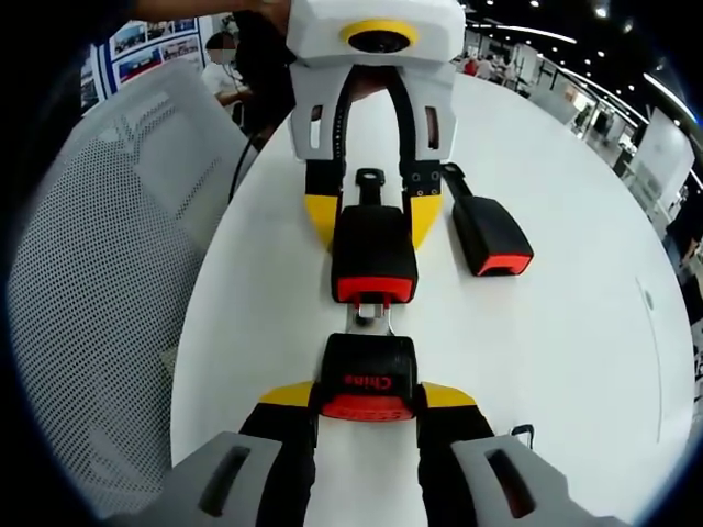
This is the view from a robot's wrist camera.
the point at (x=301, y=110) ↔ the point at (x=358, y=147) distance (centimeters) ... 17.7
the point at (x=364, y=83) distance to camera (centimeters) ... 11.7
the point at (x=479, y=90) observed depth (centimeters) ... 61.8
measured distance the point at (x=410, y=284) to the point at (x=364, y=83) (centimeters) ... 13.6
